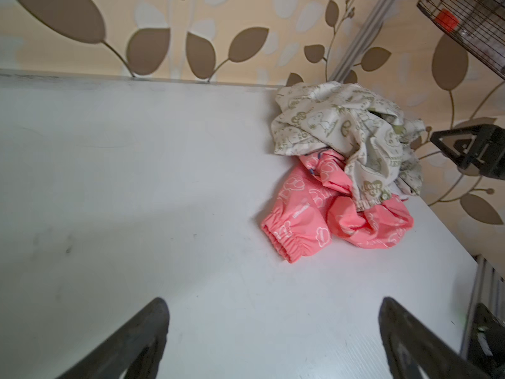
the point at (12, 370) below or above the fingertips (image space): Below.
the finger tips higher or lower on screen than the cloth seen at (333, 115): Lower.
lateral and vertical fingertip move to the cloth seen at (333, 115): Right by 116mm, up by 23mm.
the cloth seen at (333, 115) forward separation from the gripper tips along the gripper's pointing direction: 355mm.
